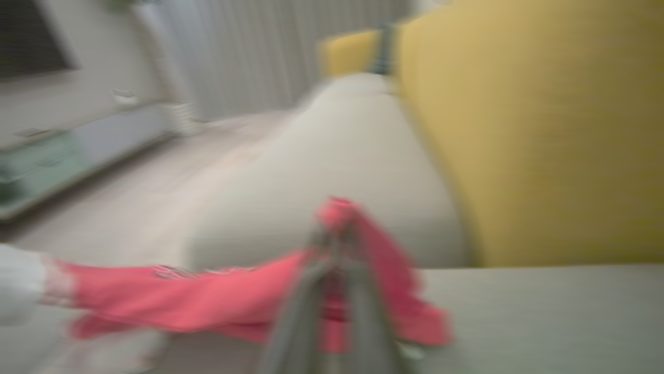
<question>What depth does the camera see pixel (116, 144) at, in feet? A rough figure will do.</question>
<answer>7 ft</answer>
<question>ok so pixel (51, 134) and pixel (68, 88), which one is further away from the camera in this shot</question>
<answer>Pixel (68, 88)</answer>
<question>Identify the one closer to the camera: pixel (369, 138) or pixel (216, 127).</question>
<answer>Pixel (369, 138)</answer>
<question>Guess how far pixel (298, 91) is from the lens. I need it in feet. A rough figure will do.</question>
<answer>11 ft</answer>
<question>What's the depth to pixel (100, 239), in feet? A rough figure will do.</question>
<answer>4 ft</answer>
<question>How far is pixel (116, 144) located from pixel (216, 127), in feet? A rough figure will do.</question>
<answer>4 ft</answer>
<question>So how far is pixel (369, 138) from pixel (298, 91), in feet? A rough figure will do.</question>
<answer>10 ft</answer>
